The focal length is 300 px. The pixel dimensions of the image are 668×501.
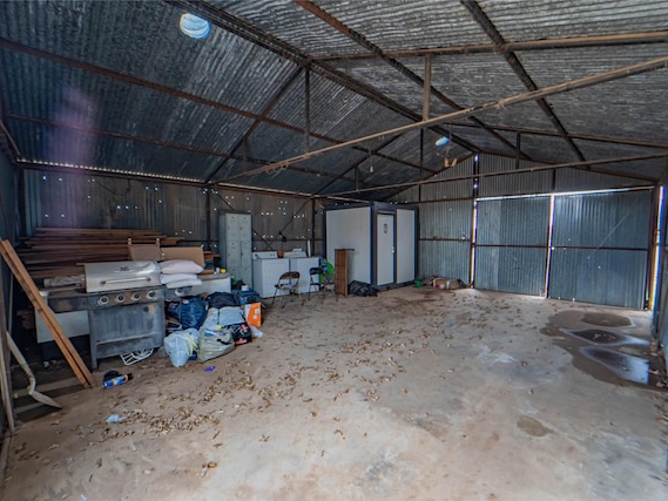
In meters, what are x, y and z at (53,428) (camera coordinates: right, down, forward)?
(-2.63, 1.67, 2.79)

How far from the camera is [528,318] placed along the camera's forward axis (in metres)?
6.44

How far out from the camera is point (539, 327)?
579cm

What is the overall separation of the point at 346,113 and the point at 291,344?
460cm

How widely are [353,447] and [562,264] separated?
8505 mm

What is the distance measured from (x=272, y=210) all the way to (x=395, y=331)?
5.60 meters

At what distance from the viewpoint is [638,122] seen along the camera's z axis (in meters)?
4.00

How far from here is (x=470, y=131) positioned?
23.7ft

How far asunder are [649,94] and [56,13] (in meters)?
6.23

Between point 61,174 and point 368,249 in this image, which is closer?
point 61,174

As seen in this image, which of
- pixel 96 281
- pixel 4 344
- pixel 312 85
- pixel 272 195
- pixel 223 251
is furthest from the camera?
pixel 272 195

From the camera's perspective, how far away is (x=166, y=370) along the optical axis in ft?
13.3

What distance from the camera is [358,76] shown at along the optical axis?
16.0 feet

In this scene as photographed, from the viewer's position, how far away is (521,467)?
7.57ft

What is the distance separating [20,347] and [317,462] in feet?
17.0

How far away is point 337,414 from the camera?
2.99m

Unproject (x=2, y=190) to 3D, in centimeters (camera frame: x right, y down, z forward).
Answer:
(-460, -83, 414)

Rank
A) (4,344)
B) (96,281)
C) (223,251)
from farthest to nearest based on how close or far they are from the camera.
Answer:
(223,251) → (96,281) → (4,344)

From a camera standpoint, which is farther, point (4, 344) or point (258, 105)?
point (258, 105)

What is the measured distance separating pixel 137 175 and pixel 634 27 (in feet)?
26.1

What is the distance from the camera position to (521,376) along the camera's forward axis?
3822 millimetres

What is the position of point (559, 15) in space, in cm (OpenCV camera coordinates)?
(178, -185, 235)

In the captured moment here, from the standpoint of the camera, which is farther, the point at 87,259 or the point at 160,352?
the point at 87,259
